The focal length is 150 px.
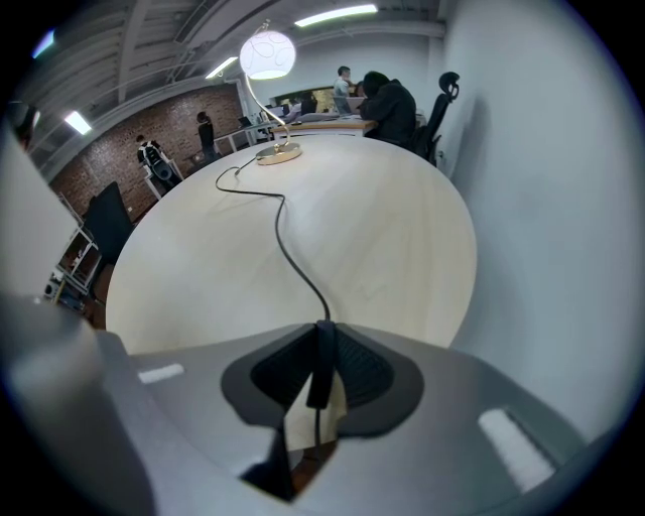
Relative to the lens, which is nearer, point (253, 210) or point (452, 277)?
point (452, 277)

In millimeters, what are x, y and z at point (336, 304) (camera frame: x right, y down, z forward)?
(12, 50, 138)

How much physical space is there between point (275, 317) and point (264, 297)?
26mm

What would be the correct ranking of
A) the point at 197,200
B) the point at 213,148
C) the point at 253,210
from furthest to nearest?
the point at 213,148 > the point at 197,200 > the point at 253,210

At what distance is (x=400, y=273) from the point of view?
151 millimetres

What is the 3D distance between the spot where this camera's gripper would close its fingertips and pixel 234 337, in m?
0.086

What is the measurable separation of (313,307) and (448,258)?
168 millimetres

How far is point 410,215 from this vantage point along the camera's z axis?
0.684 feet

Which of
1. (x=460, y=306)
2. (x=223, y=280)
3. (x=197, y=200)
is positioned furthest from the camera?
(x=197, y=200)

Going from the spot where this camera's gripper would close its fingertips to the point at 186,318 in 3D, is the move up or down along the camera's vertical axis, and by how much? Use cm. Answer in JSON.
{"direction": "down", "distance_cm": 2.7}

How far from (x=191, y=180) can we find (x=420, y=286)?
2.660 feet

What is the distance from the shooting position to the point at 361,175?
30.1 cm

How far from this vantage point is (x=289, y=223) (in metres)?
0.221

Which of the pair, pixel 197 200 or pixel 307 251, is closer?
pixel 307 251

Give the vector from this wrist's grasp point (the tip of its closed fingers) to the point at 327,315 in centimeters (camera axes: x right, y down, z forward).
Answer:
(1.0, 0.6, 2.6)

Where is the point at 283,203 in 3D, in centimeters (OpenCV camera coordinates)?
(-7.0, -8.6, 25.9)

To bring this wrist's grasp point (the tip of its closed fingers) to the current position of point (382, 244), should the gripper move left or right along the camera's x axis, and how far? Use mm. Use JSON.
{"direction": "right", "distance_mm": 79}

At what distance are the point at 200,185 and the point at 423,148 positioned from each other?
4.498 ft

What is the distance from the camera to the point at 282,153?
39.9cm

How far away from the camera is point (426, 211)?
0.213 meters

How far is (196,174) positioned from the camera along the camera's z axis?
54.0 centimetres

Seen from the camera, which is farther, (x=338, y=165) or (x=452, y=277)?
(x=338, y=165)

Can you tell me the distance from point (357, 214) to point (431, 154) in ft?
4.170

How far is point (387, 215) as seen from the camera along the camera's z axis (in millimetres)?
213

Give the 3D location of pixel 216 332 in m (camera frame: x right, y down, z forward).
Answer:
(-0.110, 0.083, 0.126)

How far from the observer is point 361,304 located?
135 mm

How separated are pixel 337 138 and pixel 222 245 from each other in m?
0.625
